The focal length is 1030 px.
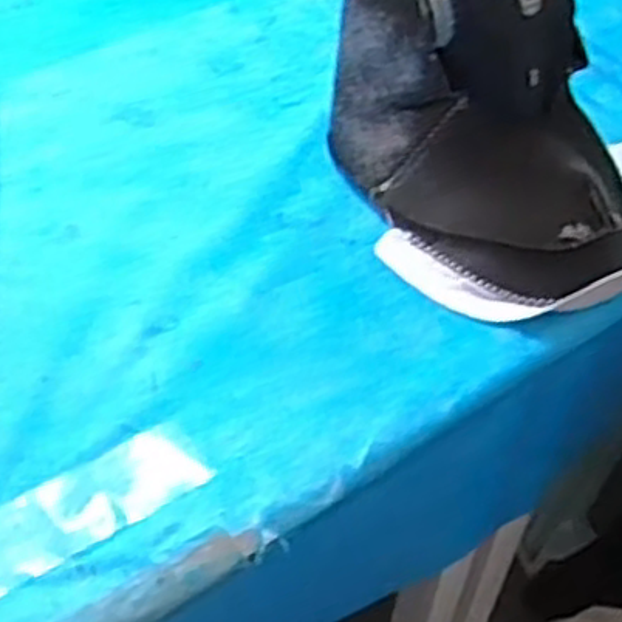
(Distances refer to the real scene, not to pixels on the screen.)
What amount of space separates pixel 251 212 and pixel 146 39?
214 mm

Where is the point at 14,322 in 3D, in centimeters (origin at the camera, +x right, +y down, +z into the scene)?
(-17.5, 0.7, 61.4)

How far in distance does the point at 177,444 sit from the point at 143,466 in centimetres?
2.2

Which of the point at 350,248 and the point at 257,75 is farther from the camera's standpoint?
the point at 257,75

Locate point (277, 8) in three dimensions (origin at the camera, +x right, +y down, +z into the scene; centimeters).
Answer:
(-2.7, -24.6, 85.2)

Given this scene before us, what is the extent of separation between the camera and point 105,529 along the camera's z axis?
519mm

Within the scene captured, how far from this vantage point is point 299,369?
59.4 centimetres

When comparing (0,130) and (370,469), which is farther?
(0,130)

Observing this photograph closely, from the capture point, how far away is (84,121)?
742 mm

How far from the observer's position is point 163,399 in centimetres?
57.6

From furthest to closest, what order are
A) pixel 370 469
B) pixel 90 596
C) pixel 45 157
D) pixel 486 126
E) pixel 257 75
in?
pixel 257 75 → pixel 45 157 → pixel 486 126 → pixel 370 469 → pixel 90 596

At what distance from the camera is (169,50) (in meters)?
0.804

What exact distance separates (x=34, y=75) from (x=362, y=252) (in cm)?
29.5

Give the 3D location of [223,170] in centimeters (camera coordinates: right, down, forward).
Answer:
(-6.0, -9.6, 71.3)

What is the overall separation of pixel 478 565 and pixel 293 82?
0.456 meters

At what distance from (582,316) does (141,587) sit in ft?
1.026

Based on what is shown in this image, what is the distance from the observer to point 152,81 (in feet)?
2.549

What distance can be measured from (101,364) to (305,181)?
0.202 meters

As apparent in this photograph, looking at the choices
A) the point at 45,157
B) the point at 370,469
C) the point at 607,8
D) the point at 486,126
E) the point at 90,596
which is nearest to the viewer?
the point at 90,596

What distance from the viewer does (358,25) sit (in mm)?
675

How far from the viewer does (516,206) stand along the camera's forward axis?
2.069ft

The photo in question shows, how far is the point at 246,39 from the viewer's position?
0.824 meters
